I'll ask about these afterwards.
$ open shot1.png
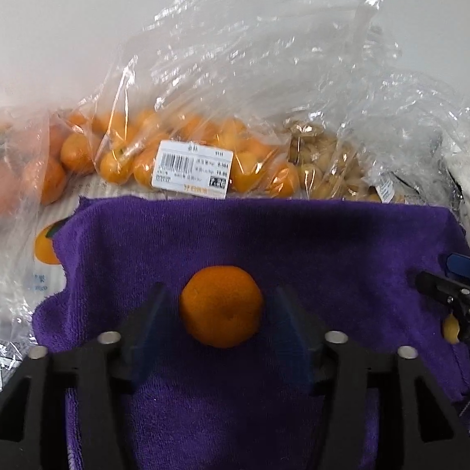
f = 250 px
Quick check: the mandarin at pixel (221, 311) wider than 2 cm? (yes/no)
yes

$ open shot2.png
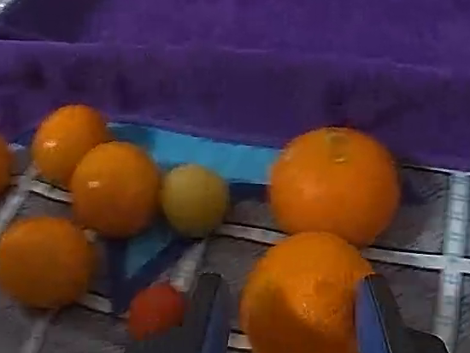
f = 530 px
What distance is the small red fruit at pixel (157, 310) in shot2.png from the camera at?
14.0 cm

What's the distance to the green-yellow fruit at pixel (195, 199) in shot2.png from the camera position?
17.0 cm

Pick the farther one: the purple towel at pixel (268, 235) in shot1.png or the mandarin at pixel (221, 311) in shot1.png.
the purple towel

